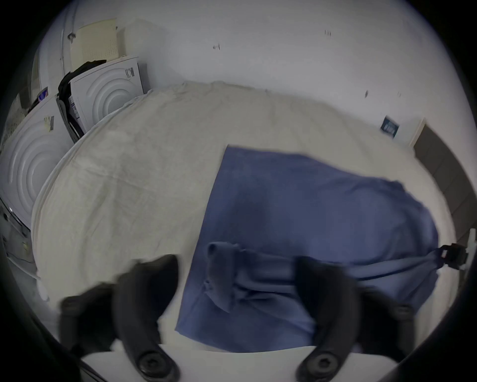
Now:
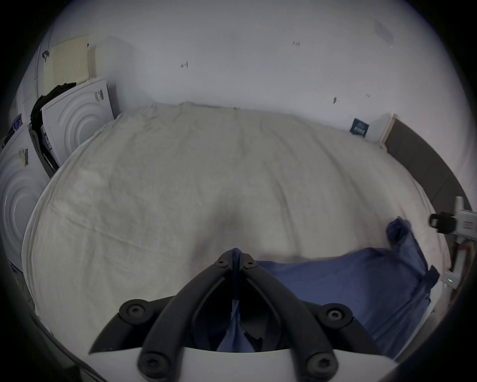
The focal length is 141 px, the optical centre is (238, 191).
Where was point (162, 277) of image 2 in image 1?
[170, 222]
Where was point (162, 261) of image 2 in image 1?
[174, 206]
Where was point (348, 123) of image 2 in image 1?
[379, 120]
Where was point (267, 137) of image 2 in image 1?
[297, 115]
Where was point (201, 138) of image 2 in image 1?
[231, 108]
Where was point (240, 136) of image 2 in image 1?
[270, 111]
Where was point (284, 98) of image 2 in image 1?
[316, 86]
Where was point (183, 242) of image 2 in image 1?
[201, 189]
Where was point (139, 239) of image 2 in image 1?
[155, 184]
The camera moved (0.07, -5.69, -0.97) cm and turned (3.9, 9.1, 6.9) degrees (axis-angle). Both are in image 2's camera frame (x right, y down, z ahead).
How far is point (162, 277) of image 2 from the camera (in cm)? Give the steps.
Same point in image 1: (170, 222)
Lens distortion: too large to triangulate
Depth by eye: about 15.1 cm
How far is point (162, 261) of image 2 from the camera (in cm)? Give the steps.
Same point in image 1: (174, 206)
Lens distortion: too large to triangulate
Depth by eye: about 16.6 cm
